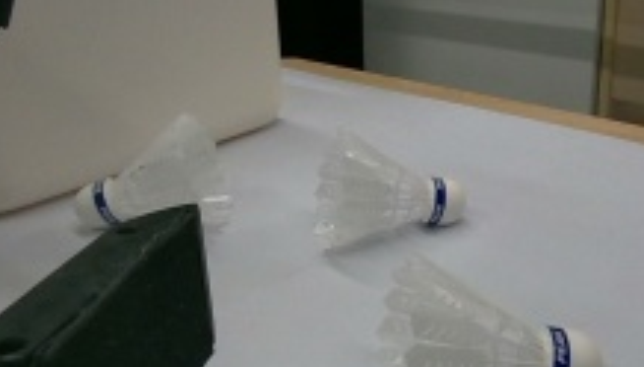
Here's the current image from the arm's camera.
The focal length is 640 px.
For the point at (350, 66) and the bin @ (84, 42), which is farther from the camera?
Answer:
The point at (350, 66).
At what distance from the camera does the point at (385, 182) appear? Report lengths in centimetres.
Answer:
32.7 cm.
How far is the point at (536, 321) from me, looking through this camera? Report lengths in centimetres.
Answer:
26.2 cm.
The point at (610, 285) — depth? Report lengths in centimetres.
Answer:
27.7 cm.
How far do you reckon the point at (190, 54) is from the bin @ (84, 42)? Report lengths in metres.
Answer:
0.071 m.
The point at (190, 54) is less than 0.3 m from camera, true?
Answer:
Nope.
